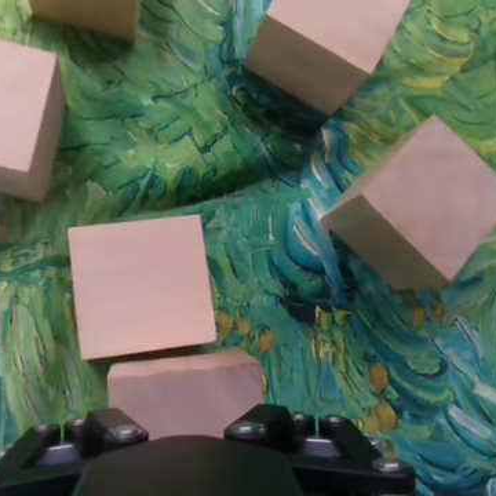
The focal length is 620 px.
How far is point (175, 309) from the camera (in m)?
0.275
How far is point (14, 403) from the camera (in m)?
0.311
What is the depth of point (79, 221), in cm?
32.9
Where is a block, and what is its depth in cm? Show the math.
Location: (415, 215)
Endpoints: (371, 266), (474, 151)
Span in pixels = √((474 − 371)² + (266 − 151)²) = 154 px
Physical span ≈ 7.8 cm
Depth = focal length × physical span / span in pixels = 620 × 7.8 / 154 = 31.4 cm
